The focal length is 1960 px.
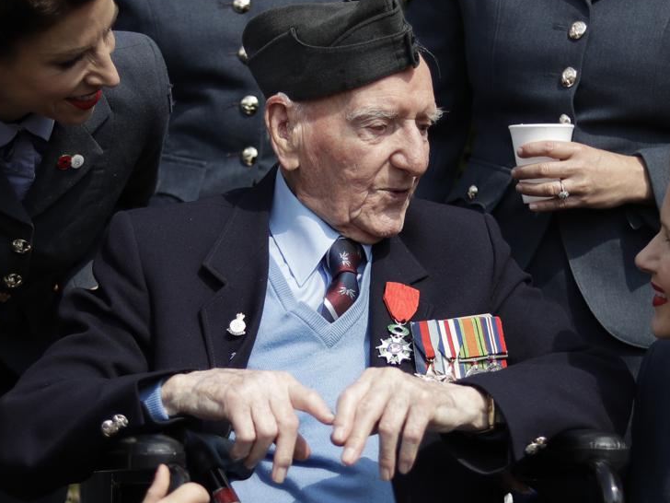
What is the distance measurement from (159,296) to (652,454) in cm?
89

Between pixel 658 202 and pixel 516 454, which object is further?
pixel 658 202

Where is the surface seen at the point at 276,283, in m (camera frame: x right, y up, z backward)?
(-0.10, -0.06, -3.44)

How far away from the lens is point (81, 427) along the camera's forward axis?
3.05 m

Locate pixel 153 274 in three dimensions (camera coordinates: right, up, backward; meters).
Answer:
(-0.32, -0.04, -3.43)

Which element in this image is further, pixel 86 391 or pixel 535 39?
pixel 535 39

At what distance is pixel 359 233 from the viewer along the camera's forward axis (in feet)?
11.3

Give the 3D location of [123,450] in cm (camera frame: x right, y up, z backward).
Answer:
(-32, -31, -299)

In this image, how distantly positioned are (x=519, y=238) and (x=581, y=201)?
20 centimetres

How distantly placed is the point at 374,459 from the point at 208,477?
39 centimetres

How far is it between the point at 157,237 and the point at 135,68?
1.25ft

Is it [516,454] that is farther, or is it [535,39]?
[535,39]

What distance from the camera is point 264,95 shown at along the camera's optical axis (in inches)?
157

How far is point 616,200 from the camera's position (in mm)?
3640

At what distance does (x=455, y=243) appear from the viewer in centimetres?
356

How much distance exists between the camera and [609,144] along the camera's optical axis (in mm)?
3784

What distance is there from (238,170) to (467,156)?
4.39 feet

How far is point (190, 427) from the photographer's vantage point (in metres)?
3.08

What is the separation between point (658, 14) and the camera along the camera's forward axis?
3.77 meters

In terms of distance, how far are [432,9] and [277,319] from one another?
90cm

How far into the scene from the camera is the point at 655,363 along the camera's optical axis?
129 inches
